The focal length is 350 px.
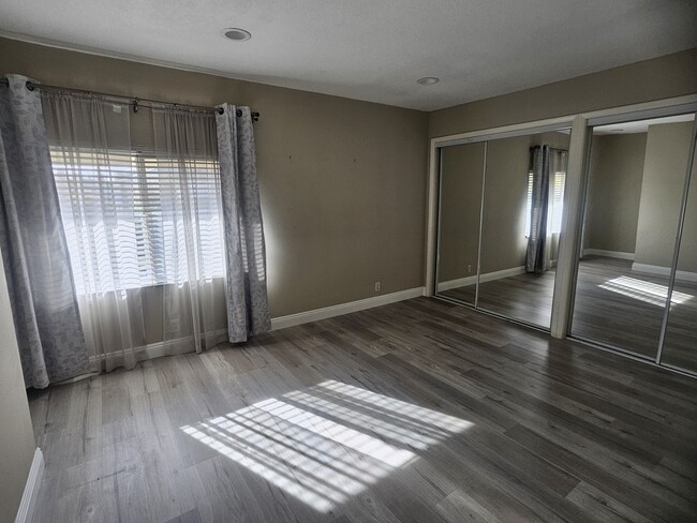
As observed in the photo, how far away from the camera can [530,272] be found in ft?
15.6

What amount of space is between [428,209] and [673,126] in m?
2.69

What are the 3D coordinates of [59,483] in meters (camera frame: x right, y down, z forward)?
(-1.53, 1.18, 1.83)

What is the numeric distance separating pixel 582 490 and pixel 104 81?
425cm

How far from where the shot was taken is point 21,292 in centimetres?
249

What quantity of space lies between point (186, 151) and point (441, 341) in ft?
10.2

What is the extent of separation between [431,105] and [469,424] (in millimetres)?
3817

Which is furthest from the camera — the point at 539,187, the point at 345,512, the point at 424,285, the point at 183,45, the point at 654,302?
the point at 424,285

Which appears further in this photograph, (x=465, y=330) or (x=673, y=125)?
(x=465, y=330)

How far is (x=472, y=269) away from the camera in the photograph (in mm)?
5059

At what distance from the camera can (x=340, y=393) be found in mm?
2703

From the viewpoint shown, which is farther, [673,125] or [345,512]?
[673,125]

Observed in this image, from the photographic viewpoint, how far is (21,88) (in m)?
2.41

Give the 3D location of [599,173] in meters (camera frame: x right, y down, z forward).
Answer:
(2.56, -0.90, 3.52)

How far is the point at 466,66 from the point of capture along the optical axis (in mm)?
3062

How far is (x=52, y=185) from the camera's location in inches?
102

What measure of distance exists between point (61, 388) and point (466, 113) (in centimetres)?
501

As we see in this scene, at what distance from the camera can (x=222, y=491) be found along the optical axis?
1.79m

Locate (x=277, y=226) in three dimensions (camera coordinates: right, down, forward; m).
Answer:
(-0.78, -0.38, 3.78)

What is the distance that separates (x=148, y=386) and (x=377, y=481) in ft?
6.65

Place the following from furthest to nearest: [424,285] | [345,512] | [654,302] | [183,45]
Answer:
[424,285] → [654,302] → [183,45] → [345,512]

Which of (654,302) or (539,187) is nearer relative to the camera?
(654,302)

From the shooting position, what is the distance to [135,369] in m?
3.08
